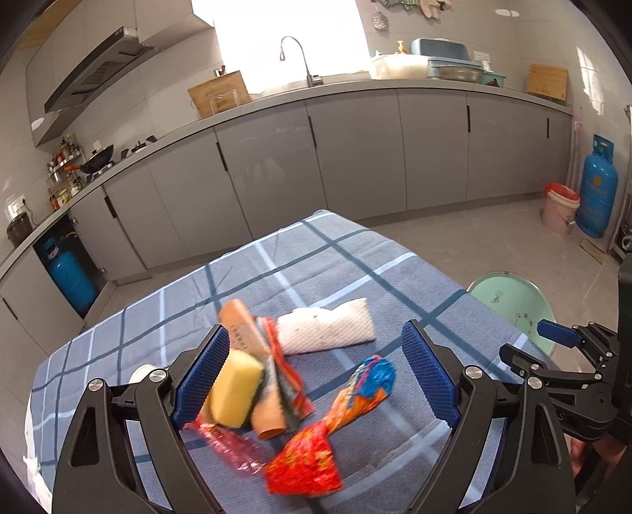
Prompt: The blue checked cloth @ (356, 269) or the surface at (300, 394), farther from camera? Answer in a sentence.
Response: The blue checked cloth @ (356, 269) is further away.

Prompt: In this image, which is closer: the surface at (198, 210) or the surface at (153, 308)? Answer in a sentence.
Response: Pretty sure it's the surface at (153, 308).

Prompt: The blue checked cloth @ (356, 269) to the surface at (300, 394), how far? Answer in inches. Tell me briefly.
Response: About 8in, straight-line.

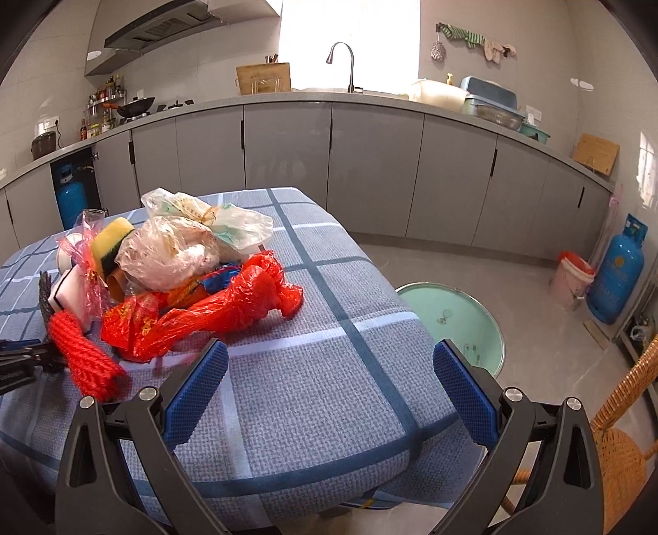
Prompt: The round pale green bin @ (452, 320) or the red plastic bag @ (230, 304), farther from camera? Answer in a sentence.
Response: The round pale green bin is further away.

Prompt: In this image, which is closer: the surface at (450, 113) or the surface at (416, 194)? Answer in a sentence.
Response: Pretty sure it's the surface at (450, 113).

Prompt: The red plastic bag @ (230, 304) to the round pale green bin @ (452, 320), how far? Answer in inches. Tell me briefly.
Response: About 16in, straight-line.

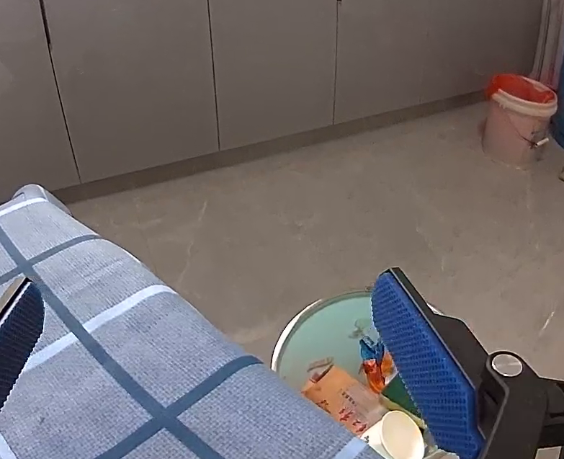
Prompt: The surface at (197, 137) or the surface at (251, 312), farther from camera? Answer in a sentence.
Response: The surface at (197, 137) is further away.

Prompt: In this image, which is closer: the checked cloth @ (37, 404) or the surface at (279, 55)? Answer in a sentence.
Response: Pretty sure it's the checked cloth @ (37, 404).

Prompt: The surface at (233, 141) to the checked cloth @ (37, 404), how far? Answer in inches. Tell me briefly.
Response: About 44in, straight-line.

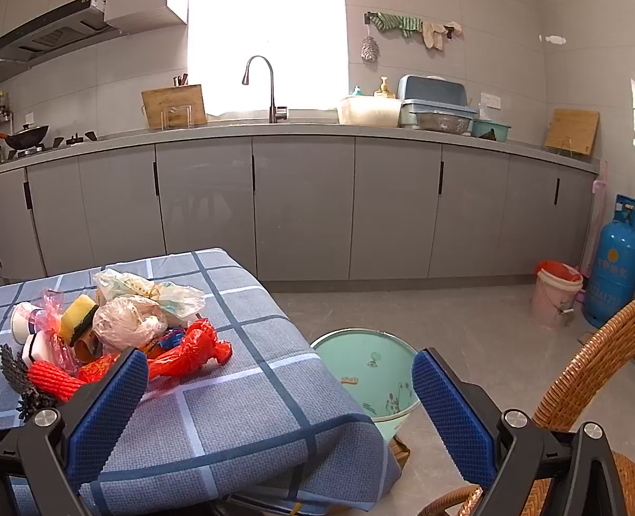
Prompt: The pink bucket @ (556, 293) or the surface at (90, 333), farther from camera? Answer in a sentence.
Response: The pink bucket @ (556, 293) is further away.

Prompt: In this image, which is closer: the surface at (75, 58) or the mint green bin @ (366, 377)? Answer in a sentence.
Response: Pretty sure it's the mint green bin @ (366, 377).

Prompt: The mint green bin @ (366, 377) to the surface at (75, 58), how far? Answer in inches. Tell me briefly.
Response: About 95in, straight-line.

